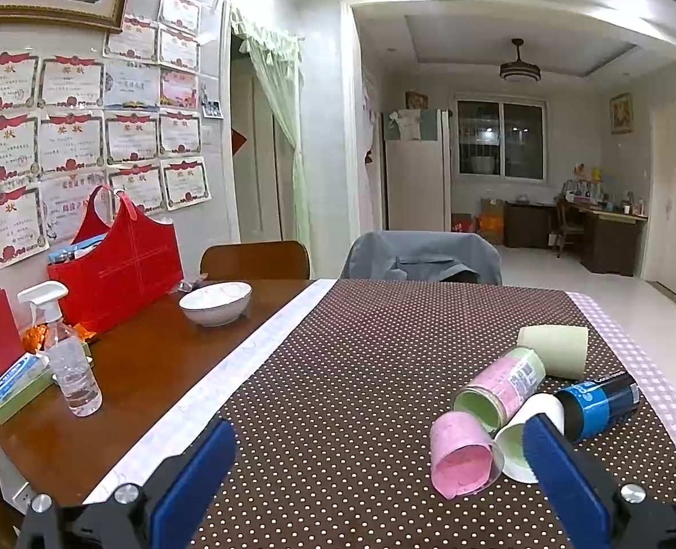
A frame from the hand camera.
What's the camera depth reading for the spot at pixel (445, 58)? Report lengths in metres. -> 3.94 metres
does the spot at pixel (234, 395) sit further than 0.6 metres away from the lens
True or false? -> false
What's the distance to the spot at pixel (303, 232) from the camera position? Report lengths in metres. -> 2.61 metres
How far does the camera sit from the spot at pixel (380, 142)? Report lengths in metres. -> 3.82 metres
